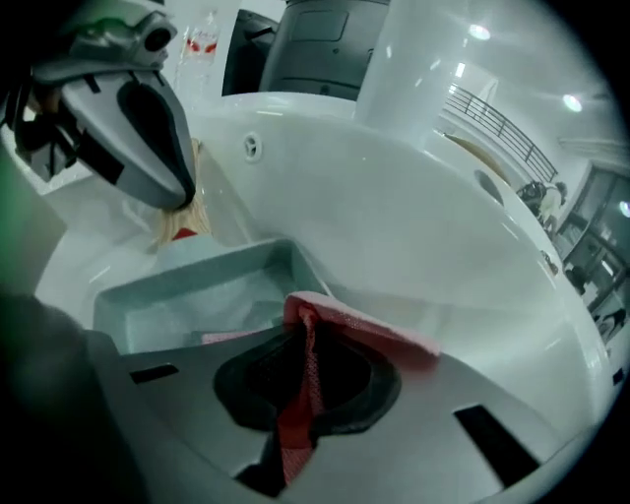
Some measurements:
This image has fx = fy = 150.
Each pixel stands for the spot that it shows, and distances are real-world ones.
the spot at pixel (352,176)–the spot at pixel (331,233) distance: 0.039m
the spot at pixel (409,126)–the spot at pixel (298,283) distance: 0.135m
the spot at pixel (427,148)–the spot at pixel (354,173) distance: 0.051m
